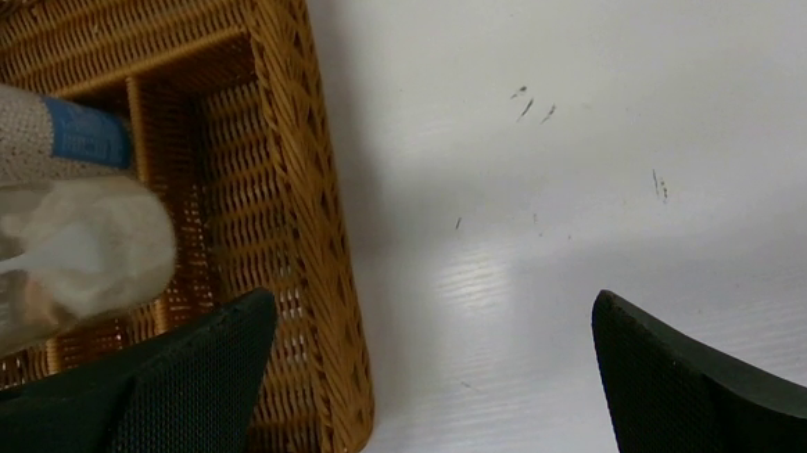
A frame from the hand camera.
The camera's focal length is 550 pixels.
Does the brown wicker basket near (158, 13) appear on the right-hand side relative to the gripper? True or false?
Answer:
false
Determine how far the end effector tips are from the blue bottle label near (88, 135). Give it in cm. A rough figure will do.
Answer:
approx. 27 centimetres
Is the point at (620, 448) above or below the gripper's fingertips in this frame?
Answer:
below
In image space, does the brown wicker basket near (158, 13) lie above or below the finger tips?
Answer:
above
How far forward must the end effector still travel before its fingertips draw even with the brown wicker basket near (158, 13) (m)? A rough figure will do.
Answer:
approx. 0.28 metres
